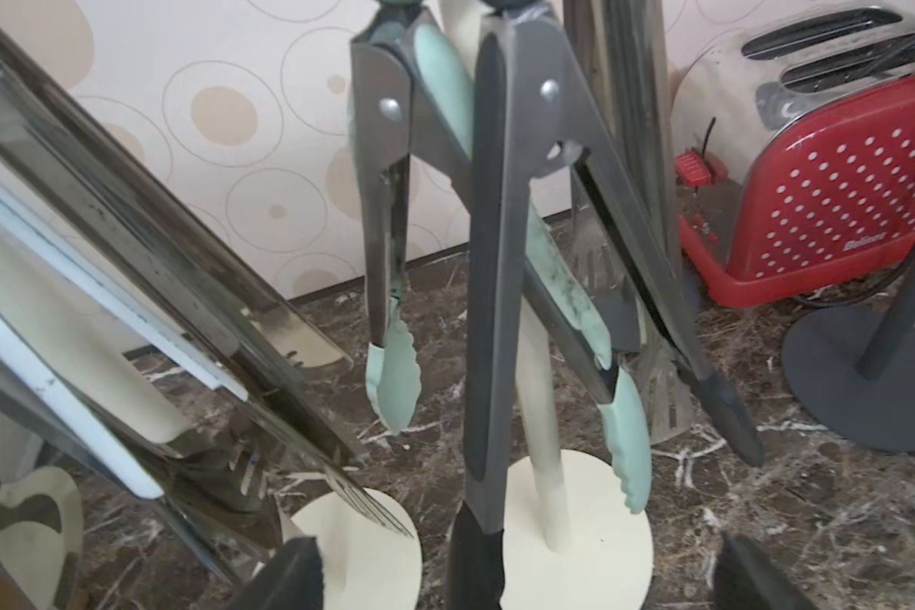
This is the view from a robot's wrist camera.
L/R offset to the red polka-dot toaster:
right 22 centimeters
